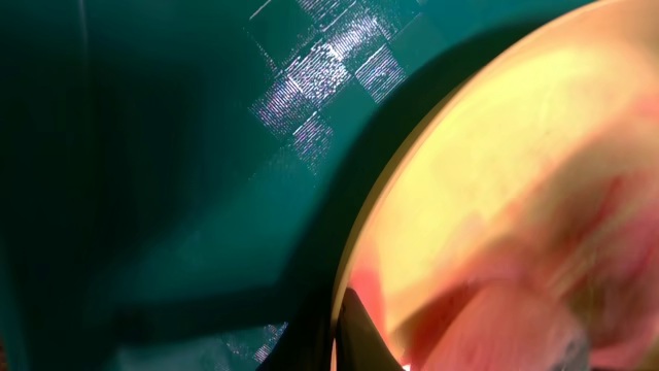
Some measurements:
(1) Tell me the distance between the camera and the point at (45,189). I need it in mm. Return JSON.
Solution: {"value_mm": 73}
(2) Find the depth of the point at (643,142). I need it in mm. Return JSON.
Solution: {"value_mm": 115}
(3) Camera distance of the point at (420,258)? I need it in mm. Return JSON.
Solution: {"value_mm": 100}
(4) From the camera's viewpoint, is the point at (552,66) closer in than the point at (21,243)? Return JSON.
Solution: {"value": false}
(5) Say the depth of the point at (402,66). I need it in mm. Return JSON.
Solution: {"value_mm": 90}
